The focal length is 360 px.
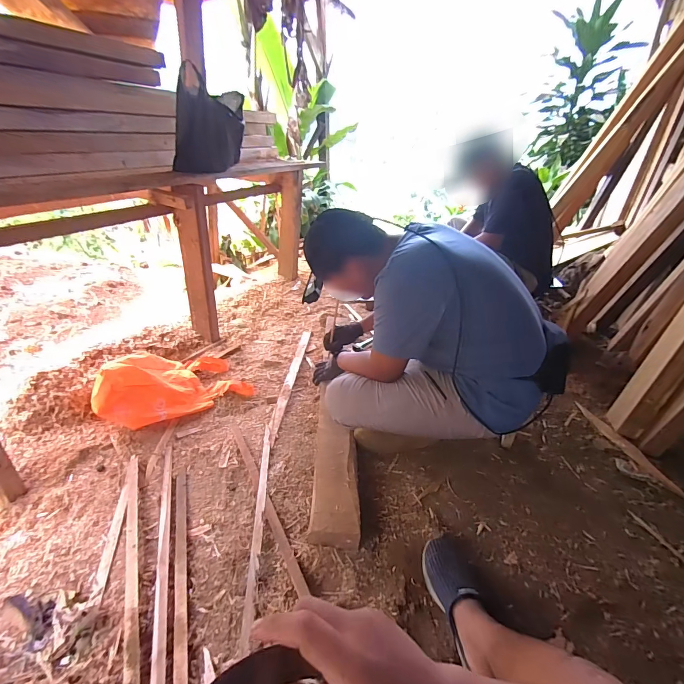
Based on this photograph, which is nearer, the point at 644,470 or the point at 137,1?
the point at 644,470

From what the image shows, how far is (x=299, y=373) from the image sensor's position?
4.932 feet

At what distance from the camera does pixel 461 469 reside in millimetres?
1101

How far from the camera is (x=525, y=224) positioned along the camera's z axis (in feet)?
6.00

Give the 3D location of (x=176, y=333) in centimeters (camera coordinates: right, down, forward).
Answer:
(-73.5, -4.0, 159.3)

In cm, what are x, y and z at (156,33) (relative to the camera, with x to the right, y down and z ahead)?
(-91.2, -151.6, 175.8)

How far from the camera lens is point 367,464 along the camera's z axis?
1.10 meters

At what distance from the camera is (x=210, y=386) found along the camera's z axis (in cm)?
140.1

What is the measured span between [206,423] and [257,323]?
2.435ft

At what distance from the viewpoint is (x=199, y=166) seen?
132.7 cm

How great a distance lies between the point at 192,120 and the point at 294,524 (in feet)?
4.41

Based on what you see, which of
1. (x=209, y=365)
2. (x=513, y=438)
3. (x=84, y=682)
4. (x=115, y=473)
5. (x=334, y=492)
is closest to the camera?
(x=84, y=682)

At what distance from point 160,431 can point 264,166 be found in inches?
49.97

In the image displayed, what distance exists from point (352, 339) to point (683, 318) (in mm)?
1054

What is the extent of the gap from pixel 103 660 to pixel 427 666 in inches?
29.76

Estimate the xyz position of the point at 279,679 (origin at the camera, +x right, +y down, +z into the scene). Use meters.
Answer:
(-0.043, 0.229, 0.243)

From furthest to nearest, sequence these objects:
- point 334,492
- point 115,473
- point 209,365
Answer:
point 209,365 > point 115,473 > point 334,492

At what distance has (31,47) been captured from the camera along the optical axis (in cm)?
118.5

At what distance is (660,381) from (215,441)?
142.3 cm

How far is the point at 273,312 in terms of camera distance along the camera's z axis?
1992 millimetres

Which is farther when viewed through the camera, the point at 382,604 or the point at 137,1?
the point at 137,1

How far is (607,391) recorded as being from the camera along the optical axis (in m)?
1.36

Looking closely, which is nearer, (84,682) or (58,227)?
(84,682)
